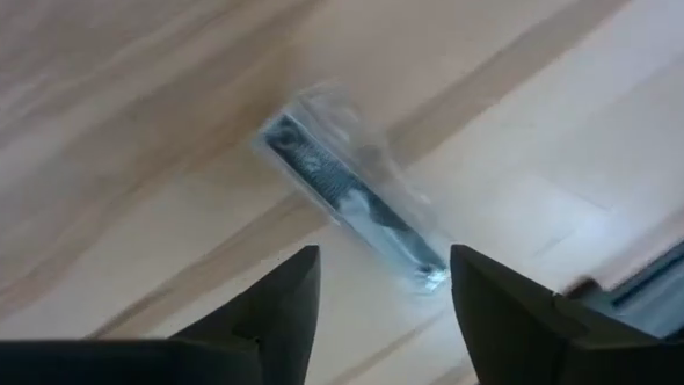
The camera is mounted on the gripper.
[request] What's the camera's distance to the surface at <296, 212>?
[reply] 126 millimeters
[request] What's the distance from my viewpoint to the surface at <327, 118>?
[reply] 116 millimeters
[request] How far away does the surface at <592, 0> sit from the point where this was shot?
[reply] 123 millimeters
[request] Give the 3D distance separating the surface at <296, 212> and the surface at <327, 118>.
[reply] 33 millimeters
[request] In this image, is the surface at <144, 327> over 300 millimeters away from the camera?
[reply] No
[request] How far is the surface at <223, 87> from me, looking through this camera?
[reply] 106 millimeters
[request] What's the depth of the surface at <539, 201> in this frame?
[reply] 151 millimeters
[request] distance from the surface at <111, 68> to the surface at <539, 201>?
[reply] 155 millimeters
